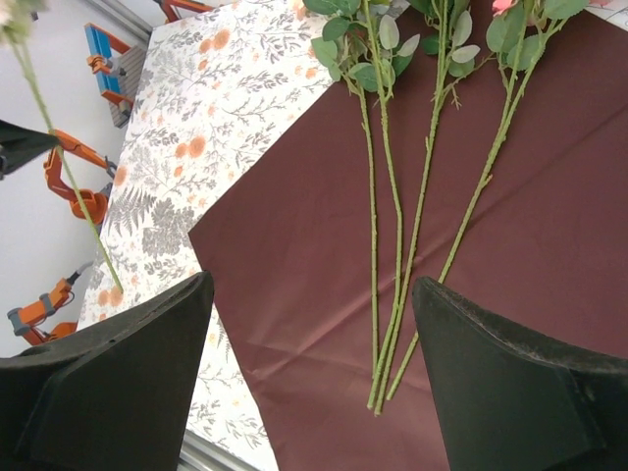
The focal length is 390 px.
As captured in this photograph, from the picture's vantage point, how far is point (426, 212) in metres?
0.432

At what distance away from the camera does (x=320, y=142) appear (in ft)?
1.731

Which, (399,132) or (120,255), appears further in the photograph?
(120,255)

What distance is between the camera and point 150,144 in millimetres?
733

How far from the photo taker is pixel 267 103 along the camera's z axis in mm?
594

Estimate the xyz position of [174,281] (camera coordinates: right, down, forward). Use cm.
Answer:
(-22.9, 7.6, 62.3)

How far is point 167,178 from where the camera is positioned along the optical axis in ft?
2.250

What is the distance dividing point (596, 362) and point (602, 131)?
0.386 metres

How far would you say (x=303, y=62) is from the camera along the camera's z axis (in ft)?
1.880

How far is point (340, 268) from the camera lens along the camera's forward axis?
47.3cm

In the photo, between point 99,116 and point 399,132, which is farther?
point 99,116

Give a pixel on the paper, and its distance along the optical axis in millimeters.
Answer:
(284, 254), 520 millimeters

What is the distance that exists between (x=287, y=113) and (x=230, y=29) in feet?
0.787

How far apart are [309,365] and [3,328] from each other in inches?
24.06

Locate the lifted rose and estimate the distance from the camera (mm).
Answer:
(77, 185), 781 mm

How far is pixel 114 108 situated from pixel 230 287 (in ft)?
1.771

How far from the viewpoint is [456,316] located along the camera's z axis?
4.05 inches

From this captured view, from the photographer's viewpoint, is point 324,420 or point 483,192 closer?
point 483,192

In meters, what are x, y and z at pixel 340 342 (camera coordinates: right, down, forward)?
(0.028, 0.128, 0.453)
